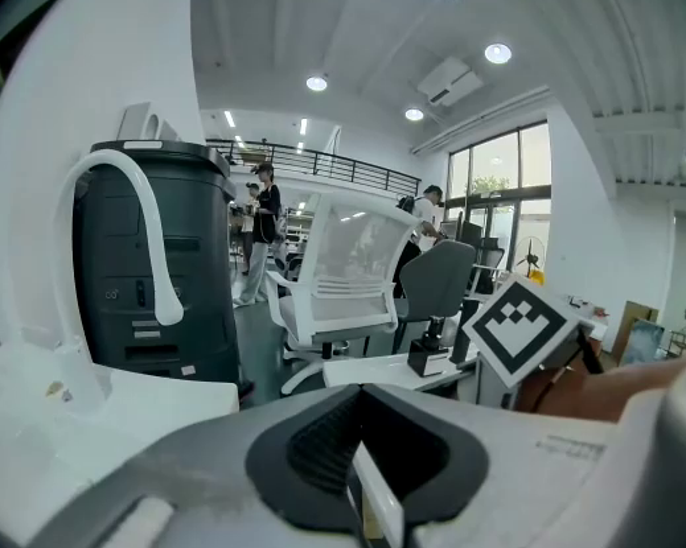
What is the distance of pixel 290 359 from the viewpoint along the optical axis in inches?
44.89

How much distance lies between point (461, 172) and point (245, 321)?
242.60 inches

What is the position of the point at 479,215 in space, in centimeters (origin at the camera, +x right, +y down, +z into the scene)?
(341.5, -150.4, 431.6)

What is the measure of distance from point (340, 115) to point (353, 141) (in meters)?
0.832

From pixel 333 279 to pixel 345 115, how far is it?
19.445 ft

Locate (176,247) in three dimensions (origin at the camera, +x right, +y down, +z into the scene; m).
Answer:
(-0.534, -0.088, 0.537)

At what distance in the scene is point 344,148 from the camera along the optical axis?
526.6 centimetres

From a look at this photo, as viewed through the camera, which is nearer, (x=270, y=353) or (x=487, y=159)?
(x=270, y=353)

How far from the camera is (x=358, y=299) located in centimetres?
80.1

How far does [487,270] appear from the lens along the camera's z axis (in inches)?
68.36

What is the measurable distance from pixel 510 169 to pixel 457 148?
1867mm

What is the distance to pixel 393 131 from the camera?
16.850 ft

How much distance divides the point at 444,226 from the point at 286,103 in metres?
5.262

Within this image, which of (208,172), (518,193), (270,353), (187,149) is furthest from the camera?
(518,193)

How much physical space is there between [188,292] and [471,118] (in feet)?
19.117

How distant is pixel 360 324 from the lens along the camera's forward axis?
0.755 m

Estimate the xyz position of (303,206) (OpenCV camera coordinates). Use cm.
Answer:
(-121.1, -205.4, 586.7)

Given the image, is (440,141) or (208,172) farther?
(440,141)

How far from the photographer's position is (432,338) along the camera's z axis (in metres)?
0.400

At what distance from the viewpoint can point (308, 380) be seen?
91.9 cm

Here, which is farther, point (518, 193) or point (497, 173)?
point (497, 173)

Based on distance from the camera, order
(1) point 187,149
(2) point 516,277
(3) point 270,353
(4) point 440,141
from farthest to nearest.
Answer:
(4) point 440,141, (3) point 270,353, (1) point 187,149, (2) point 516,277

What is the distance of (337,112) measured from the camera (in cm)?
463.3
